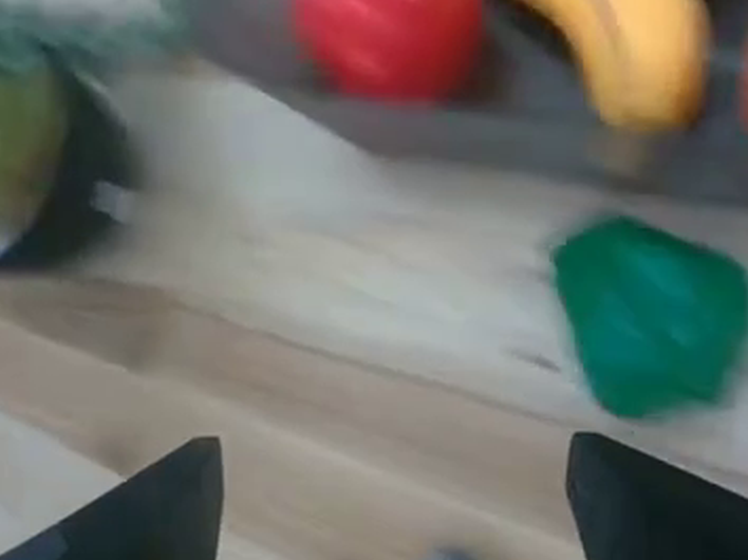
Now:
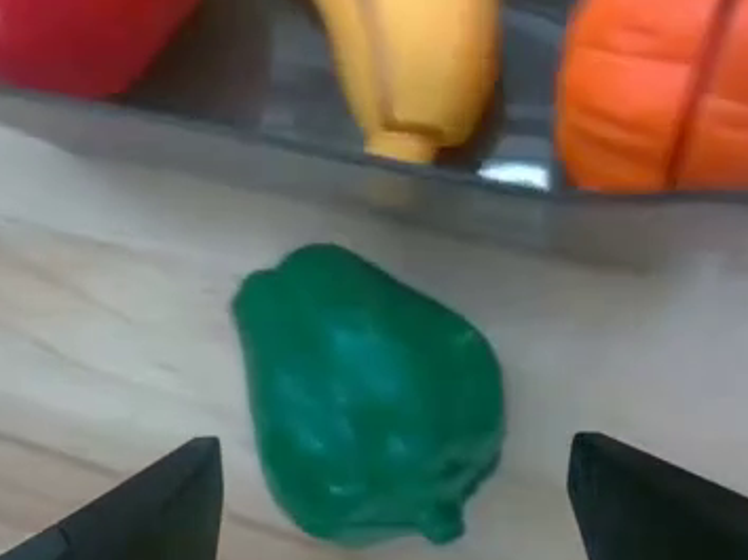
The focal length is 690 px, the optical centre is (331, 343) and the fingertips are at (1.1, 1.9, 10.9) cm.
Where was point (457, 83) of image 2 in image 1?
[677, 85]
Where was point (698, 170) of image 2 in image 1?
out of view
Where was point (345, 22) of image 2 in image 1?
[592, 41]
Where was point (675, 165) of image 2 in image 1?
out of view
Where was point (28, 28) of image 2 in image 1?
[390, 64]
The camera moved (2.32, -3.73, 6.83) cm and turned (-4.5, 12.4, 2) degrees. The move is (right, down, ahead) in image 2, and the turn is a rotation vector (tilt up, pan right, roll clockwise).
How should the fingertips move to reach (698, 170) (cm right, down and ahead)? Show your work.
Same point in image 1: out of view, so can't triangulate
Estimated depth ≈ 9.5 cm
Right of the camera = (x - centre x) × depth / focal length = (698 - 331) × 9.5 / 690 = 5.1 cm
Down from the camera = (y - centre y) × depth / focal length = (170 - 343) × 9.5 / 690 = -2.4 cm
From the fingertips = (right, down, depth) - fingertips = (5.1, -2.4, 9.5) - (1.1, 1.9, 10.9) = (4.0, -4.3, -1.4) cm
Between the fingers? no
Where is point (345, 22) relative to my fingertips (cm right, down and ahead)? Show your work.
Same point in image 1: (592, 41)
Lens distortion: small
Without the rotation = (592, 41) rotated by (4.5, -12.4, -2) degrees = (427, -14)
Parallax in x = 427 - 345 = 82 px
Pixels from centre = 427 - 331 = 96 px
Depth = (focal length × move right - pixels from centre × move ahead) / parallax = (690 × 2.32 - 96 × 6.83) / 82 = (1600.8 - 655.68) / 82 = 945.12 / 82 = 11.5 cm
Right of the camera = (x - centre x) × depth / focal length = (345 - 331) × 11.5 / 690 = 0.2 cm
Down from the camera = (y - centre y) × depth / focal length = (22 - 343) × 11.5 / 690 = -5.3 cm
From the fingertips = (right, down, depth) - fingertips = (0.2, -5.3, 11.5) - (1.1, 1.9, 10.9) = (-0.9, -7.2, 0.6) cm
Between the fingers? no
